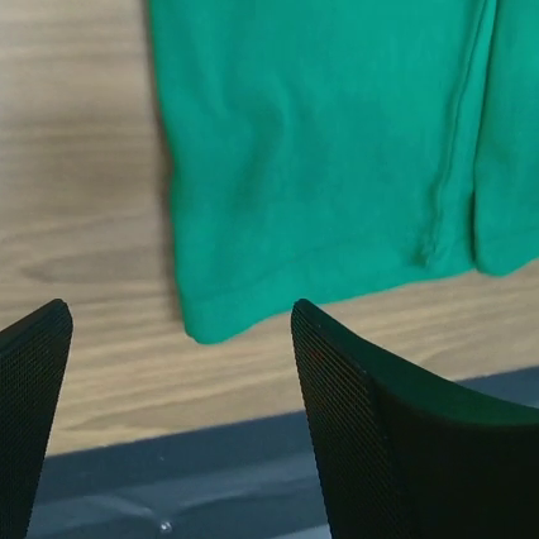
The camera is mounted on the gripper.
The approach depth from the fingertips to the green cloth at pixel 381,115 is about 3.1 inches.
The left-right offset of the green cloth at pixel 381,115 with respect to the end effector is 3.0 inches right.
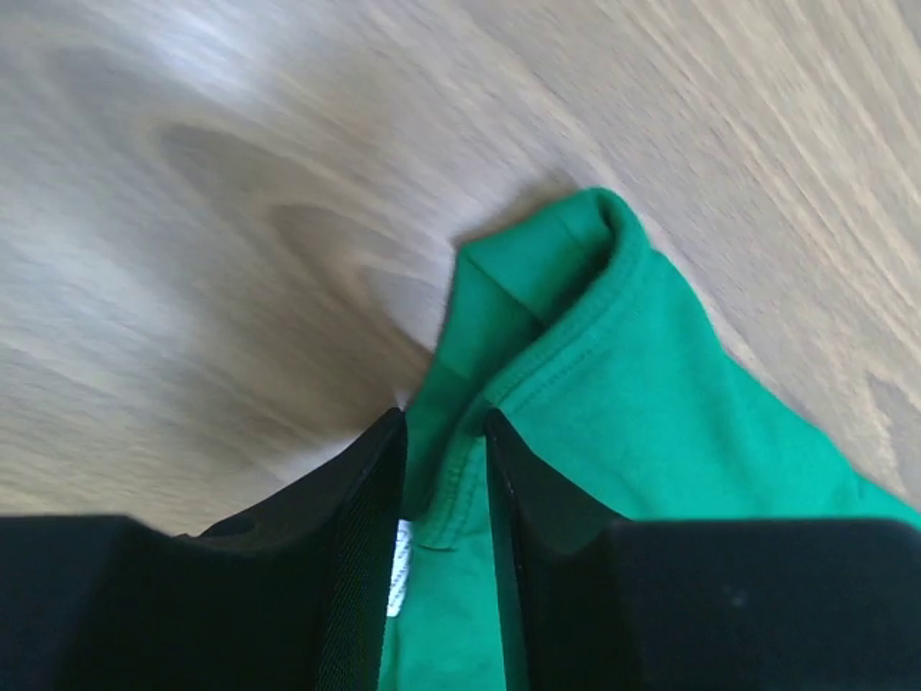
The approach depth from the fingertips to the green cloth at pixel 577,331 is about 0.5 inches.
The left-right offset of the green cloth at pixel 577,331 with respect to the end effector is 1.4 inches right.
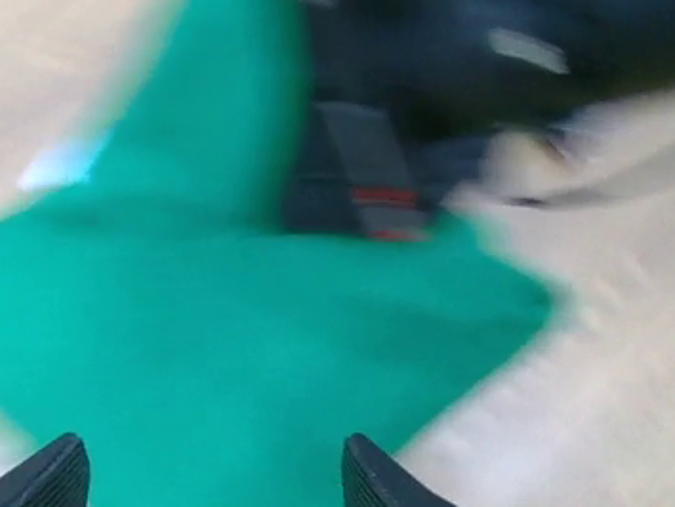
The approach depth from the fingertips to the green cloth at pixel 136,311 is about 6.6 inches.
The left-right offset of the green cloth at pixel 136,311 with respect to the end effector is 1.8 inches left.
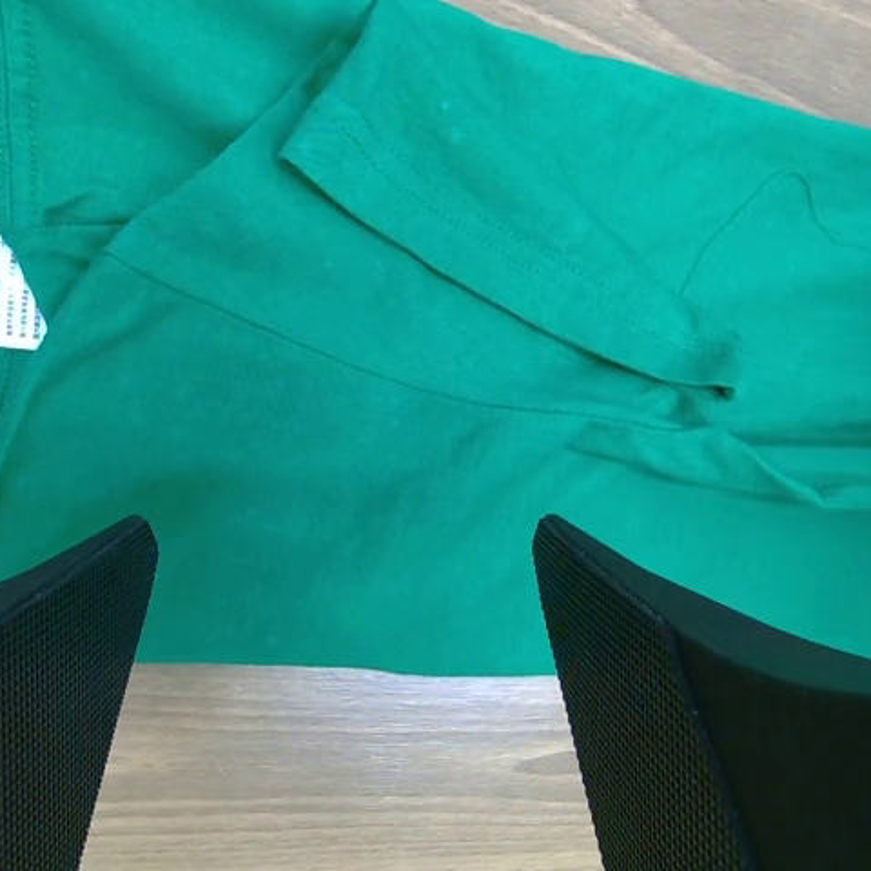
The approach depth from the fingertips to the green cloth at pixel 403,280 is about 4.0 inches.
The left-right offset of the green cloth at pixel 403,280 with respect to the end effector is 0.7 inches right.
